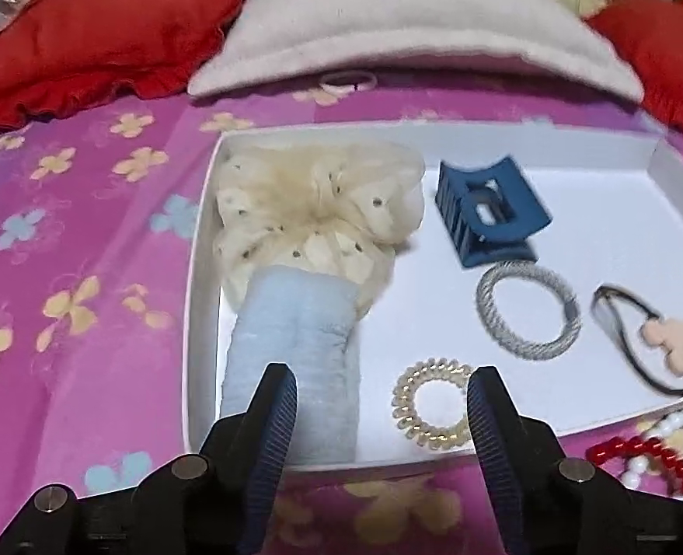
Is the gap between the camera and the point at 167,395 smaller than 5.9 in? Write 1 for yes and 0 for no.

0

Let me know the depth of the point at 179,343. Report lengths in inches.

8.7

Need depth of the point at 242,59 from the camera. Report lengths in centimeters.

36.2

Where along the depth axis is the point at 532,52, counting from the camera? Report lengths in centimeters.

36.6

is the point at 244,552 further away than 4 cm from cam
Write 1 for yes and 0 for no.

1

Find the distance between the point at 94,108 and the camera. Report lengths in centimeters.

37.6

